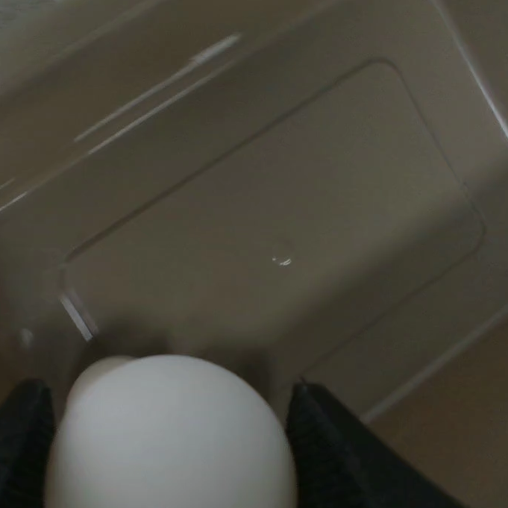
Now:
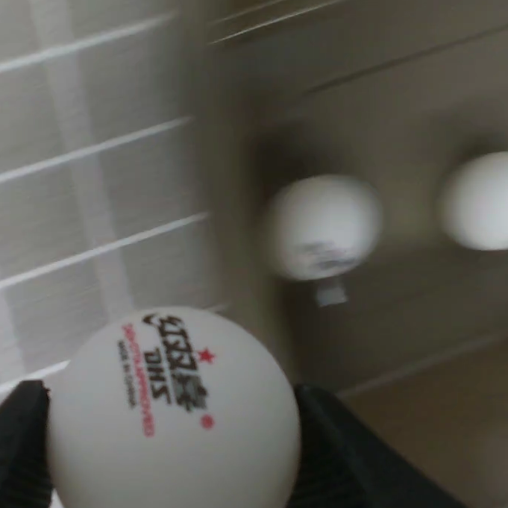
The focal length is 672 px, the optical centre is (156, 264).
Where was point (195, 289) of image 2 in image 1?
hidden
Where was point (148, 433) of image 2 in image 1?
moved
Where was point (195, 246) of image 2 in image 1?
hidden
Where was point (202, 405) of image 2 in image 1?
moved
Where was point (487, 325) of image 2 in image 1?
hidden
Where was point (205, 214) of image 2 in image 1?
hidden
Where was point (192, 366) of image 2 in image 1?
moved
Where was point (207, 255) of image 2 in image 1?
hidden
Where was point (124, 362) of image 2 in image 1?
moved
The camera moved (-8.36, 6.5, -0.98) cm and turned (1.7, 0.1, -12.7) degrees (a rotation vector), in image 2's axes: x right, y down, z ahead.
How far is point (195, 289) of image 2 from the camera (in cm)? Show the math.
Same point in image 1: hidden, so can't triangulate
Depth by eye ~ 27.8 cm
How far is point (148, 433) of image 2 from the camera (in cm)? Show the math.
Same point in image 1: it moved, so can't triangulate
Depth by eye ~ 8.9 cm
